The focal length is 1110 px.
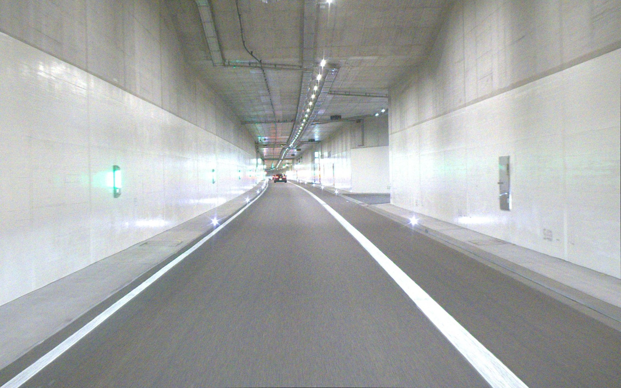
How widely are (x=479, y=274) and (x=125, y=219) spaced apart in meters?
6.94

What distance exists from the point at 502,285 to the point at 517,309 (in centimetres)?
235

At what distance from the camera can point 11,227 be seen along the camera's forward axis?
12.2 meters

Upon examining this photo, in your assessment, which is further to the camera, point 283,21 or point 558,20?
point 283,21

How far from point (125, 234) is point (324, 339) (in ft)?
33.9

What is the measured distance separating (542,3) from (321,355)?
39.5 ft

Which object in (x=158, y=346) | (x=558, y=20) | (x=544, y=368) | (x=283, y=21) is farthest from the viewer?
(x=283, y=21)

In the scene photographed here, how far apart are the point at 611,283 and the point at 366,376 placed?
22.3 feet

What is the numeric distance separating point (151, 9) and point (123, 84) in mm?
4760

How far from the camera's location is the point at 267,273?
52.7 feet

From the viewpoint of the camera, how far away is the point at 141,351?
936 centimetres

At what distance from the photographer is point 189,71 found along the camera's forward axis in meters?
32.1

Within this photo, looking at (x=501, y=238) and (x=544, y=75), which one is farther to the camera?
(x=501, y=238)

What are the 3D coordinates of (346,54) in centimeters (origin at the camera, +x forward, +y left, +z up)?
(3427, -119, 417)

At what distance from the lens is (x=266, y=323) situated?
36.0 ft

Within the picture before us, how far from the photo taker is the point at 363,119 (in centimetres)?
7643

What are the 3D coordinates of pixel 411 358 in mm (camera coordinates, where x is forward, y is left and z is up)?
(8935, -828, -1351)

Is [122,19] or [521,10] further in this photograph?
[521,10]

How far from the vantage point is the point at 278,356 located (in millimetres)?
9010

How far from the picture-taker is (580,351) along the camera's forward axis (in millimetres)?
9263

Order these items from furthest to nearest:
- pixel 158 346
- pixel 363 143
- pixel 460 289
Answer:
pixel 363 143 > pixel 460 289 > pixel 158 346

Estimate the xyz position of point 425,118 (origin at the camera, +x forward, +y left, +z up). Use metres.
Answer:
(38.57, -4.07, 2.47)

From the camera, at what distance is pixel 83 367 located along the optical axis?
864 cm
